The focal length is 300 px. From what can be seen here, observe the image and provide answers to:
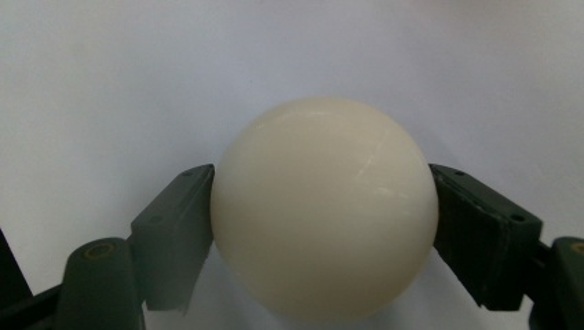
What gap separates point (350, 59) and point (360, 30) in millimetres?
12

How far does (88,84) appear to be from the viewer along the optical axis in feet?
0.40

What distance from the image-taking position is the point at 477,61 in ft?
0.36

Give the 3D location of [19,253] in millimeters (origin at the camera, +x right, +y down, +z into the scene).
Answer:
(-112, 36, 123)

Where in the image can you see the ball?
(324,209)

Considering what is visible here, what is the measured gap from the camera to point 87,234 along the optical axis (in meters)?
0.12

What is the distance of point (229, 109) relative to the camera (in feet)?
0.39

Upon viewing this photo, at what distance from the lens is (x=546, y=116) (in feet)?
0.36

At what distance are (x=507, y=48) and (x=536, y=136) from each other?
0.03 meters

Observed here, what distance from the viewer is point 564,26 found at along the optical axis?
109mm

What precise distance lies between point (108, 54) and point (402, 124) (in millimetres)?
121

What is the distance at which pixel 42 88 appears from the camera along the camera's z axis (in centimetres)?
12.3

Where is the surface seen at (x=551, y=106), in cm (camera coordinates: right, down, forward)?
(9.6, -2.2, 10.9)

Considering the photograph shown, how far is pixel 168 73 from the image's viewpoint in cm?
11.9
